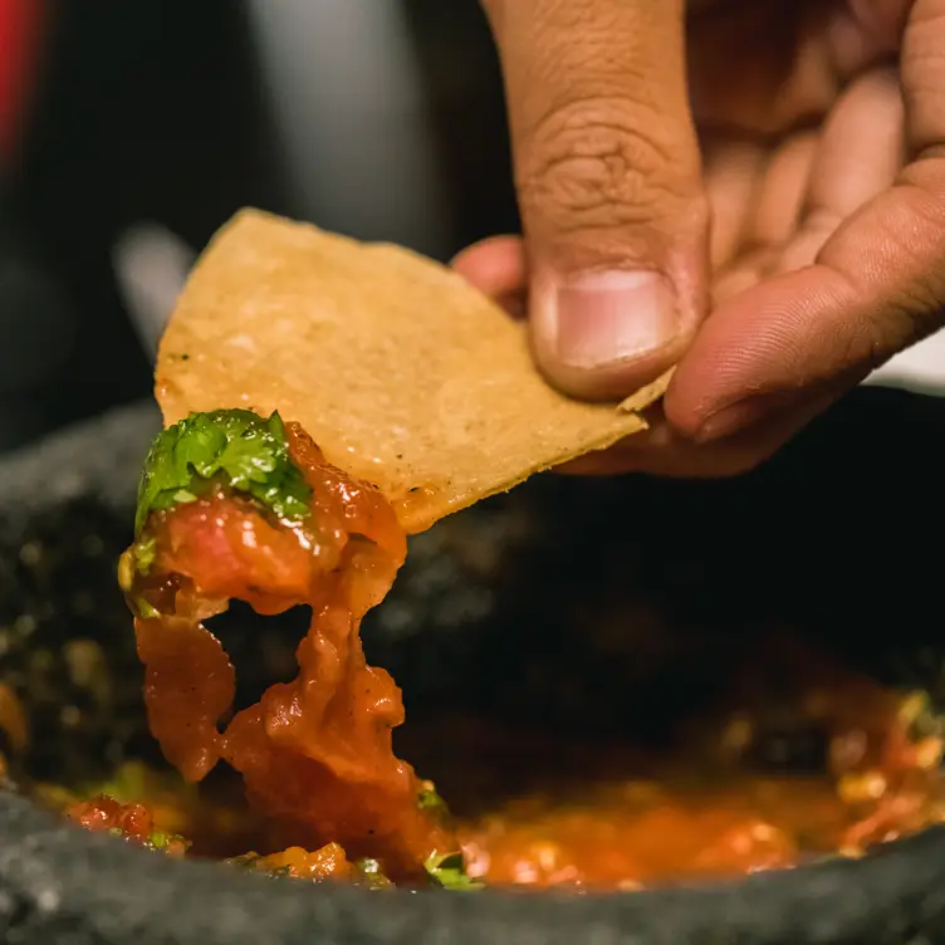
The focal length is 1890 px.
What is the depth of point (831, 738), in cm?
28.0
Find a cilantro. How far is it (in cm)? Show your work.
Position in the image: (224, 460)
Opposite edges: (141, 478), (289, 456)
Size in pixels = sqrt((289 - 141)^2 + (478 - 456)^2) = 150 px
Real size: about 1.6 cm
Depth = focal length * real size / size in pixels = 1890 * 1.6 / 150 = 20.2 cm
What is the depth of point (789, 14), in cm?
30.3
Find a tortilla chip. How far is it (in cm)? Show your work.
Position in the image: (376, 365)
Opposite edges: (184, 293), (602, 447)
Size in pixels = sqrt((602 - 184)^2 + (447 - 293)^2) = 445 px
Real size: about 5.6 cm
Depth = focal length * real size / size in pixels = 1890 * 5.6 / 445 = 23.8 cm
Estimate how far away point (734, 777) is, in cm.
28.3
